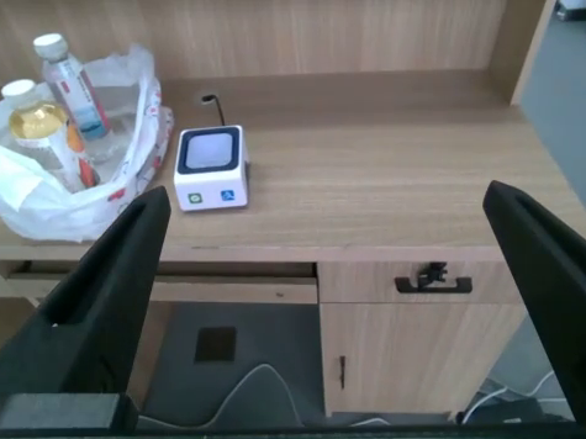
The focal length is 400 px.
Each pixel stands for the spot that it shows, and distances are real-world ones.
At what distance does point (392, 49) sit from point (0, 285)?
73.3cm

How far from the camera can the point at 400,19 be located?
655 millimetres

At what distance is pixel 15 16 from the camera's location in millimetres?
701

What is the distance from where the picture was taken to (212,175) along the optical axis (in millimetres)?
489

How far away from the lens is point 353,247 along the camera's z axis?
0.465 metres

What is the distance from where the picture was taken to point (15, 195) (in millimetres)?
437

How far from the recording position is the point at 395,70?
726 mm

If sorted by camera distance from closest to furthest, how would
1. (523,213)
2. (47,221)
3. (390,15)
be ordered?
(523,213) → (47,221) → (390,15)

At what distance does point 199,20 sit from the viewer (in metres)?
0.679

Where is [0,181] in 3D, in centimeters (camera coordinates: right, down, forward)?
(-32.6, -4.2, 44.3)

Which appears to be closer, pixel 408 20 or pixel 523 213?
pixel 523 213

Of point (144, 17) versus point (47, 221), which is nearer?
point (47, 221)

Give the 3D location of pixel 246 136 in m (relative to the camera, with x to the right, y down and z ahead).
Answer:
(-0.073, -0.131, 0.630)

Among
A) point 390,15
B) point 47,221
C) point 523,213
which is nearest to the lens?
point 523,213

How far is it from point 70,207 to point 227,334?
726 millimetres

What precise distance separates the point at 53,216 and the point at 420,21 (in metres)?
0.616

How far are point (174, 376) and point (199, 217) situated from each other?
0.691 m

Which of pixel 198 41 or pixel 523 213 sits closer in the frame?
pixel 523 213

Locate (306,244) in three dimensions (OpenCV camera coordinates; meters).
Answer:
(0.017, 0.030, 0.471)

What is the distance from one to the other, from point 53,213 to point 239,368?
0.724 meters

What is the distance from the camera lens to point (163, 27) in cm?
69.2

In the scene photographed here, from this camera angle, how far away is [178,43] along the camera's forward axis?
711mm

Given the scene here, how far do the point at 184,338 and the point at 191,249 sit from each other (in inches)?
27.98
